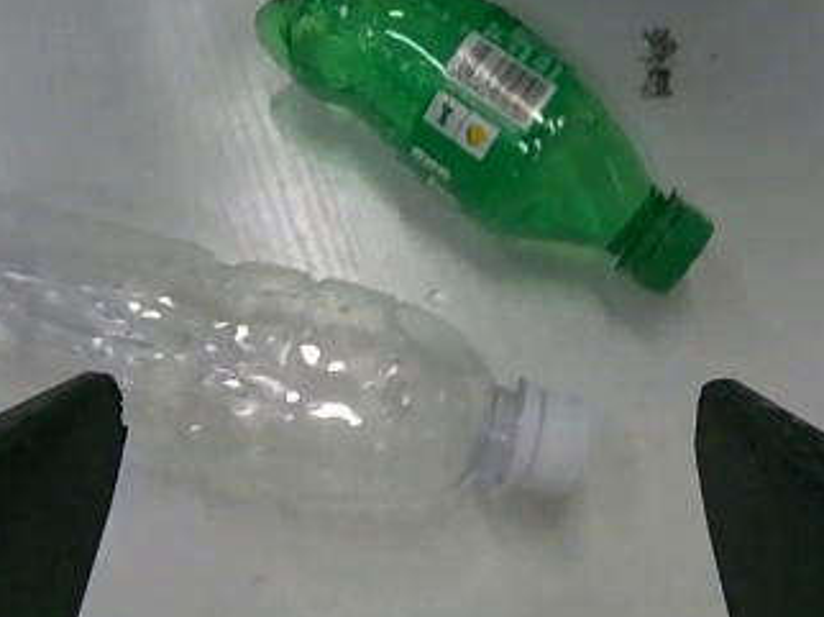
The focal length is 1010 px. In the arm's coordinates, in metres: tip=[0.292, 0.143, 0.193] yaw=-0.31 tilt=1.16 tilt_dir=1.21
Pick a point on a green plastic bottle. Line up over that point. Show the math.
Green plastic bottle: at (484, 111)
Where the gripper would land: (364, 482)
Gap right in the picture ≈ 0.032 m
Gap up in the picture ≈ 0.107 m
Picture right, in the arm's axes = (cos(yaw), sin(yaw)) = (cos(-0.31), sin(-0.31)) = (0.952, -0.305)
Picture up, in the arm's axes = (-sin(yaw), cos(yaw)) = (0.305, 0.952)
Move = gap right × picture right + gap up × picture up = 0.032 × (0.952, -0.305) + 0.107 × (0.305, 0.952) = (0.063, 0.092) m
Target = tip + move = (0.292, 0.143) + (0.063, 0.092) = (0.355, 0.235) m
Length of the move = √(0.063² + 0.092²) = 0.112 m
Lined up before moving (within 0.02 m)? 0.112 ≥ 0.02, so no
